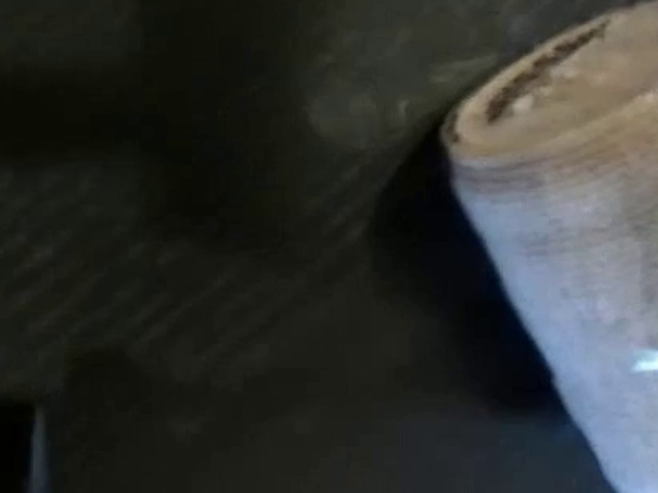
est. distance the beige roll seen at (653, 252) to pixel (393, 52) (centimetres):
5.7
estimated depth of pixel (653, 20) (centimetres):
20.1
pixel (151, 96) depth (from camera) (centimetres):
19.3
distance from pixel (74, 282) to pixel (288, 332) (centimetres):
4.0
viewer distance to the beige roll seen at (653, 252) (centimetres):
18.7
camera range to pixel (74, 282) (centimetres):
19.0
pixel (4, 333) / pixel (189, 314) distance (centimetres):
3.2
